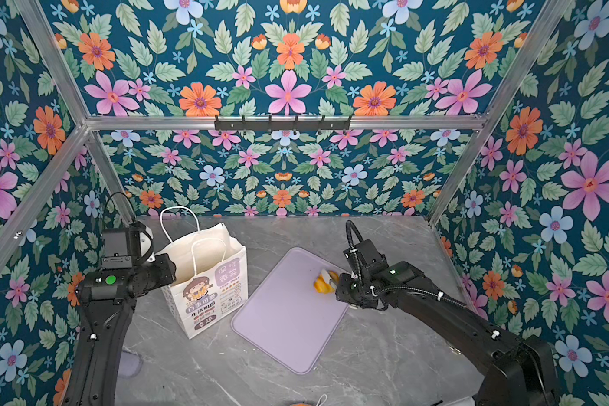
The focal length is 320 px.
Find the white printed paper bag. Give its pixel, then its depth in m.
(211, 282), 0.813 m
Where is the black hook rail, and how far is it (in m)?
(244, 125), 0.936 m
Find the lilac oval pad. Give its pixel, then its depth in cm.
(131, 363), 85.9 cm
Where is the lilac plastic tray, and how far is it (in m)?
(295, 322), 0.950 m
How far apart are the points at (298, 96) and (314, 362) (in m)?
0.745
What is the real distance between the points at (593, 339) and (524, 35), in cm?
72.8
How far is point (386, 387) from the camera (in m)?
0.844
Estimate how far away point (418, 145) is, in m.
1.025
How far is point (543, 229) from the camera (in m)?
0.783
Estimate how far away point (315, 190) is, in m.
1.169
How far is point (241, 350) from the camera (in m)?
0.911
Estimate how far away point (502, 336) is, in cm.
46.3
